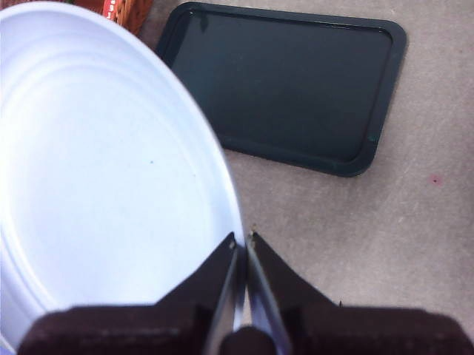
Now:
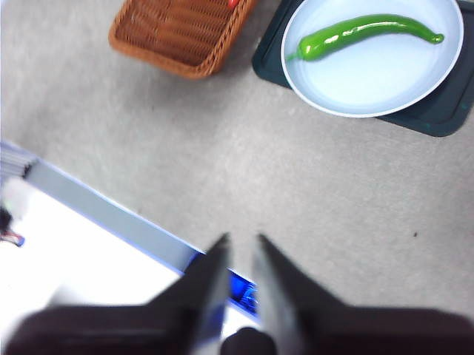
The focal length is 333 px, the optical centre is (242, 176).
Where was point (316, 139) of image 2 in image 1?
hidden
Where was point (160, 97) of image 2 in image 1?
hidden
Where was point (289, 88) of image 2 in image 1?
hidden
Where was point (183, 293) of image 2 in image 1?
on the gripper
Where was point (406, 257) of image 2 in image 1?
hidden
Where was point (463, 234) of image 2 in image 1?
[393, 295]
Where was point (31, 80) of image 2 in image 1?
out of view
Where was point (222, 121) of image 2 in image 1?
hidden
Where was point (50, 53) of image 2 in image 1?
out of view
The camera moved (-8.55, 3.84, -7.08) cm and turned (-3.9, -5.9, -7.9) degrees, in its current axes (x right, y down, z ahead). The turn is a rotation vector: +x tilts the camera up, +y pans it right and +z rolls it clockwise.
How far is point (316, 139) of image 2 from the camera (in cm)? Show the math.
Same point in image 1: hidden, so can't triangulate
Depth by eye ≈ 41.4 cm
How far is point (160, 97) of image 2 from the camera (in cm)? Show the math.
Same point in image 1: hidden, so can't triangulate
Depth by eye ≈ 50.8 cm
